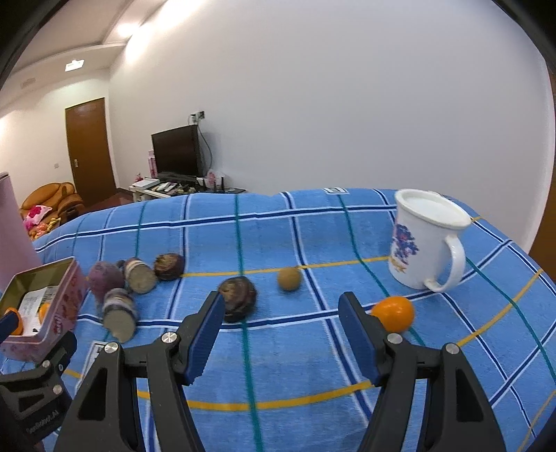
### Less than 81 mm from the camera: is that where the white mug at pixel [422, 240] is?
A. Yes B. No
B

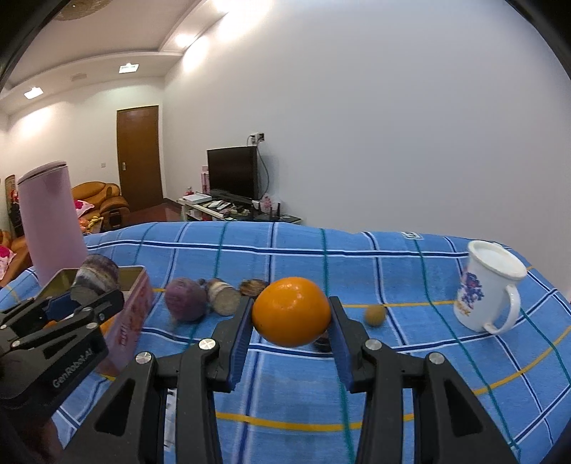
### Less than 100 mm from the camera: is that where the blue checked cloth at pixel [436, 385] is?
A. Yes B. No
A

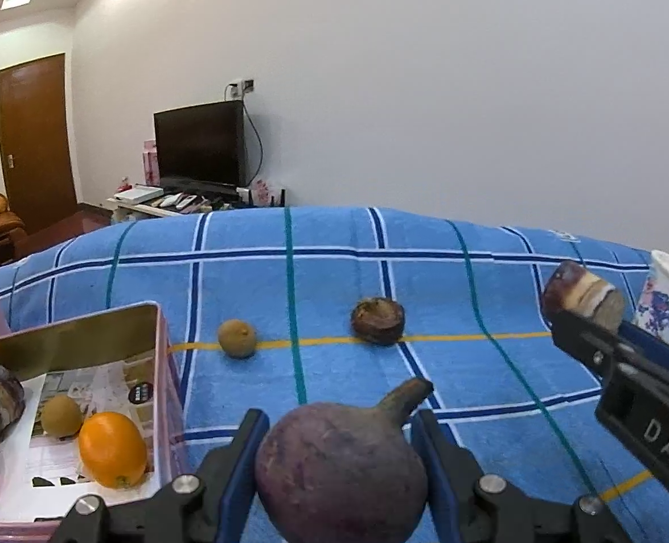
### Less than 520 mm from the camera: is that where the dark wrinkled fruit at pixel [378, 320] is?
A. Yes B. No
A

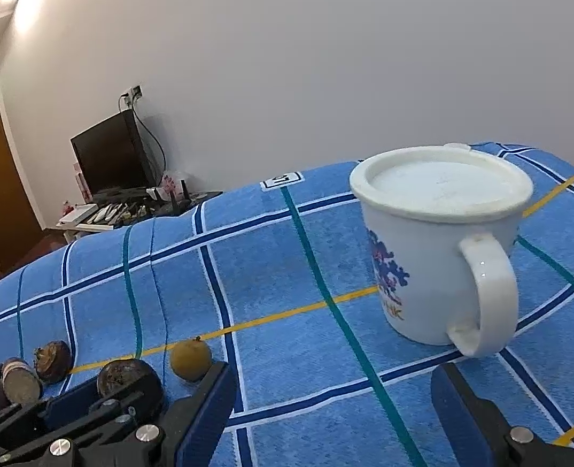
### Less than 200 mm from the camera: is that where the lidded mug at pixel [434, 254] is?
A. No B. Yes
B

